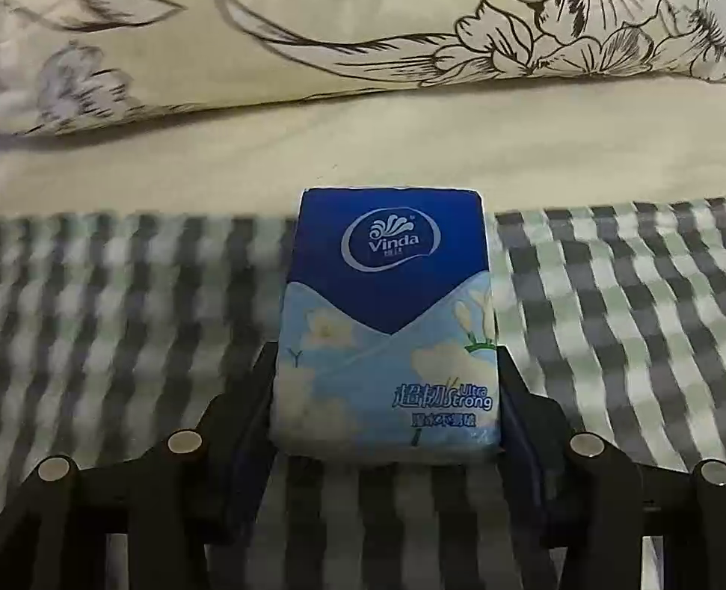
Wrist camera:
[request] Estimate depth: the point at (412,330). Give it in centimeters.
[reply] 10.2cm
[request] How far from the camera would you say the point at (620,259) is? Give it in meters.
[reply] 0.143m
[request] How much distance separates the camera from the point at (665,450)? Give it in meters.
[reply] 0.109m
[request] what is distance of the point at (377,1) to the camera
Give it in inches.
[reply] 6.1in
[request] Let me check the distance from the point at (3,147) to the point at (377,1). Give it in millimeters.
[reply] 233mm
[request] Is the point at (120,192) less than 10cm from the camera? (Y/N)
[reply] N
